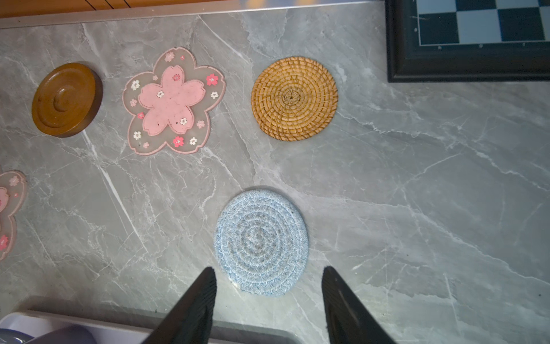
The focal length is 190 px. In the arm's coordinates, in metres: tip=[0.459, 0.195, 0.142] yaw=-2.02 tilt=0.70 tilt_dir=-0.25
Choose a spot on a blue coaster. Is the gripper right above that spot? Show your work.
Blue coaster: pixel (260, 241)
Where the gripper would land: (284, 240)
Error right in the picture ≈ -0.027 m
Error up in the picture ≈ -0.001 m
Picture right, in the arm's axes = (cos(yaw), sin(yaw)) = (cos(-2.02), sin(-2.02)) = (-0.434, -0.901)
Picture up, in the arm's axes = (-sin(yaw), cos(yaw)) = (0.901, -0.434)
Move = error right · picture right + error up · picture up = -0.027 · (-0.434, -0.901) + (-0.001) · (0.901, -0.434) = (0.011, 0.025) m
Goal = tip + move = (0.459, 0.195) + (0.011, 0.025) = (0.470, 0.220) m
Distance to move = √(0.011² + 0.025²) = 0.027 m
Lined up (within 0.02 m)? 0.027 ≥ 0.02, so no
